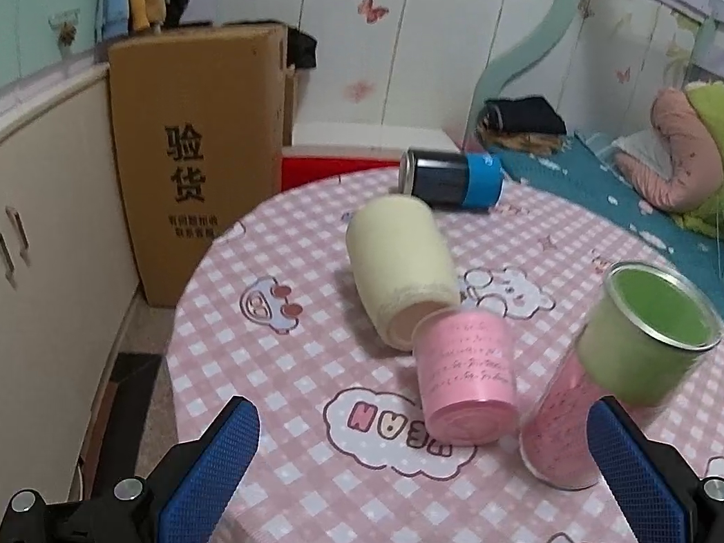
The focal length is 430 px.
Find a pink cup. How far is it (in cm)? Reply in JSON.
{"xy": [462, 349], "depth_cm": 24.6}
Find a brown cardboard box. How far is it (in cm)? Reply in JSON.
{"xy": [197, 99], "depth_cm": 85.1}
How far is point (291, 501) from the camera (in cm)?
20.4
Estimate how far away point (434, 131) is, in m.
1.734
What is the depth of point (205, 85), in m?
0.834
